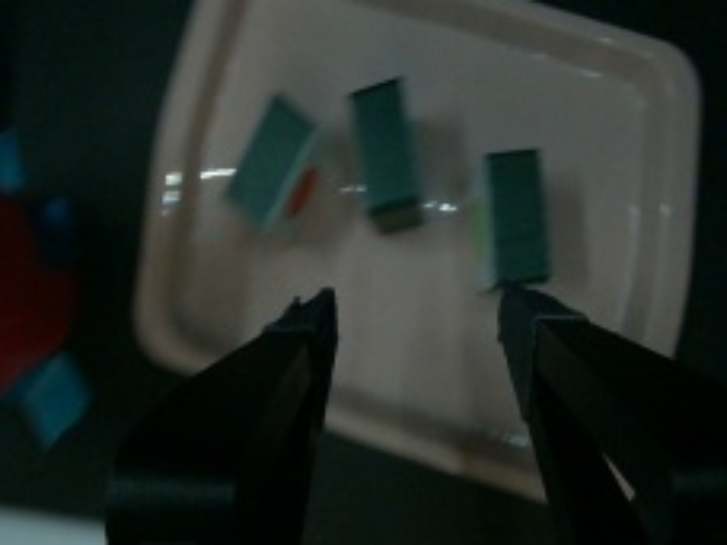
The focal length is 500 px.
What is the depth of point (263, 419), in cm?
8.5
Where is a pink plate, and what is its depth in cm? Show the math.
Position in the image: (588, 113)
Edges: (156, 137), (684, 296)
Size in pixels = √((684 − 156)² + (296 − 137)²) = 551 px
Physical size ≈ 26.5 cm
Depth = focal length × physical size / size in pixels = 500 × 26.5 / 551 = 24.0 cm
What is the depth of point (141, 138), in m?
0.268
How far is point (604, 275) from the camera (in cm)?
23.6
